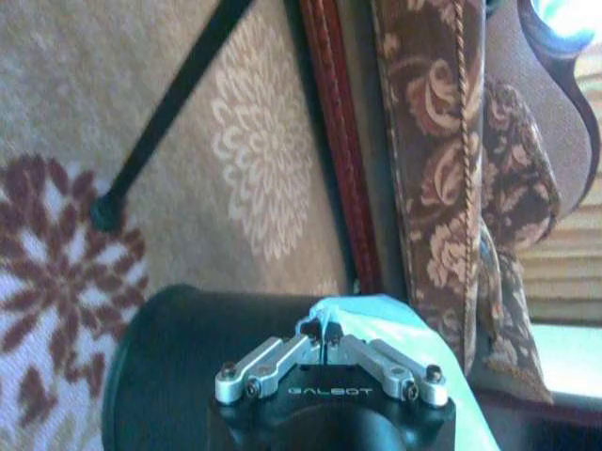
- I want the depth gap: how far behind the point at 177,376 is the point at 356,182? (in mm) Answer in a sentence.
- Depth-wise, the point at 356,182 exceeds the point at 177,376 by 574 mm.
- What's the range from the camera to the point at 103,147? (in mm) Answer in a sentence.
- Looking through the camera, the point at 103,147 is about 383 mm away.
- which is nearer, the point at 522,20 or the point at 124,388
Answer in a sentence.
- Measured from the camera, the closer of the point at 522,20 and the point at 124,388 is the point at 124,388.
- What's the camera's distance to the point at 159,431? (in mm) Tell me briefly.
- The point at 159,431 sits 349 mm from the camera.
- Compute the norm of the vector from the point at 356,182 to the point at 103,147. (in mm) Answer in a sentence.
- A straight line from the point at 356,182 to the point at 103,147 would be 681 mm long.
- Measure the point at 159,431 to the point at 522,20, straight line. (in mm) Answer in a sentence.
- The distance separating the point at 159,431 and the point at 522,20 is roughly 1769 mm.
